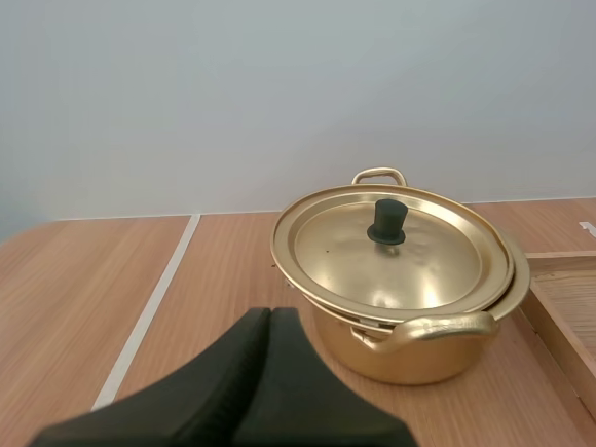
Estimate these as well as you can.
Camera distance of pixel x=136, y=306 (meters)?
0.361

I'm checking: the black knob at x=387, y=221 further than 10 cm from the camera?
Yes.

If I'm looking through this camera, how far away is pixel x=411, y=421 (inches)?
9.6

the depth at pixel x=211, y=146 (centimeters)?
46.8

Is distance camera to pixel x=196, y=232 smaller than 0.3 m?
No.

